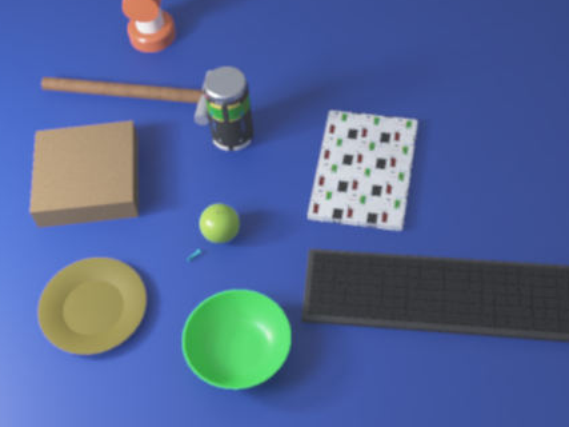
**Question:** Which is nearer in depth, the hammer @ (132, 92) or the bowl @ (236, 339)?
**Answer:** bowl

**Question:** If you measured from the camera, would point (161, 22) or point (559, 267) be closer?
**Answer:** point (559, 267)

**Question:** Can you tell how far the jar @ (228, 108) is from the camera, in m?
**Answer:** 1.49

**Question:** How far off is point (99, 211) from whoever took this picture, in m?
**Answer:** 1.49

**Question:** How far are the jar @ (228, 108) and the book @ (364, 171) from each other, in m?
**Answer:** 0.26

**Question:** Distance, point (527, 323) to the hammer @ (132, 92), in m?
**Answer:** 0.82

